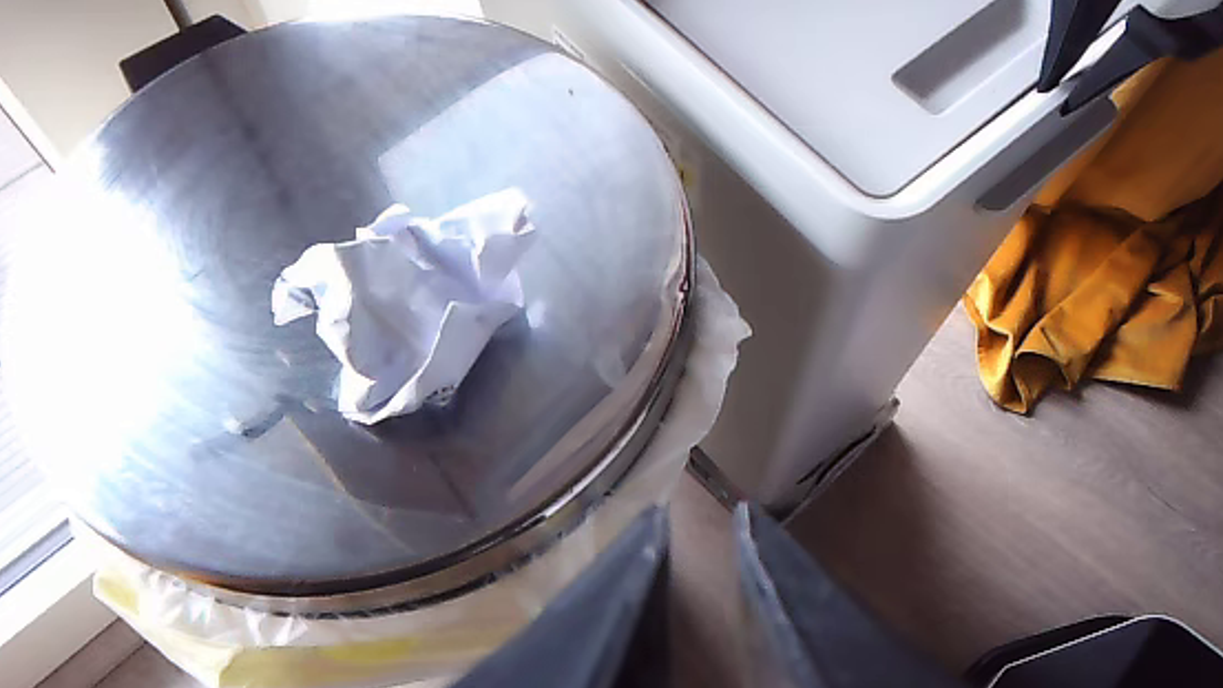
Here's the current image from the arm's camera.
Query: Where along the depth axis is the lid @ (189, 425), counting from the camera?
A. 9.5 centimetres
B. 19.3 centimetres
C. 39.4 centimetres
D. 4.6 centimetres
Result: C
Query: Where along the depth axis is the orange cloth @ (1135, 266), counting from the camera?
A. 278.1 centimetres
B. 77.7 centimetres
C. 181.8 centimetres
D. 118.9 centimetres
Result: D
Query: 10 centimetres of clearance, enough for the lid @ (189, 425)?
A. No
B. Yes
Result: A
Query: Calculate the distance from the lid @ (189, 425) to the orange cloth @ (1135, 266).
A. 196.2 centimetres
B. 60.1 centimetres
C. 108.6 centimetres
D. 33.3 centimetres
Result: C
